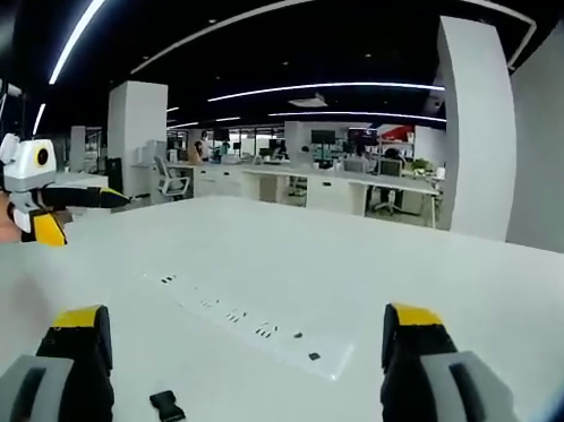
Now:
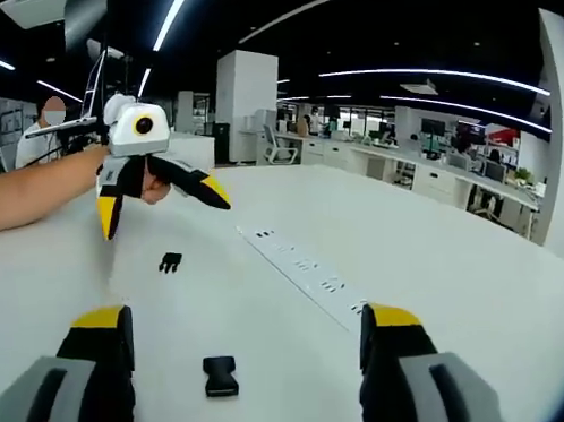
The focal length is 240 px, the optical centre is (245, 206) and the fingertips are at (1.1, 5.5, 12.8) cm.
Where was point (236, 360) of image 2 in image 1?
[174, 393]
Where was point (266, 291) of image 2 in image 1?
[182, 331]
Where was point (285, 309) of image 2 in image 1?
[202, 344]
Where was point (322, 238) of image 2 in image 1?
[222, 273]
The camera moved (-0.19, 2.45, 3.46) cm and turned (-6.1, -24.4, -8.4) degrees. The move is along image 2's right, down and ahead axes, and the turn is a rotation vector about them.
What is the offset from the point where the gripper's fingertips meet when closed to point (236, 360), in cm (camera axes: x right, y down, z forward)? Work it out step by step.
In image 1: (174, 393)
Lens distortion: too large to triangulate
Depth ≈ 13.5 cm
Right of the camera ≈ -0.6 cm
Down from the camera ≈ 10.3 cm
From the fingertips = (right, down, depth) - fingertips = (-0.6, 10.3, 13.5) - (1.1, 5.5, 12.8) = (-1.7, 4.8, 0.7) cm
Is that point where the fingertips would close? no
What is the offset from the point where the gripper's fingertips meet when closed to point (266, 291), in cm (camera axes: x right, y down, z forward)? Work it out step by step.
In image 1: (182, 331)
Lens distortion: too large to triangulate
Depth ≈ 20.9 cm
Right of the camera ≈ 1.9 cm
Down from the camera ≈ 7.8 cm
From the fingertips = (right, down, depth) - fingertips = (1.9, 7.8, 20.9) - (1.1, 5.5, 12.8) = (0.8, 2.3, 8.1) cm
Is that point where the fingertips would close? no
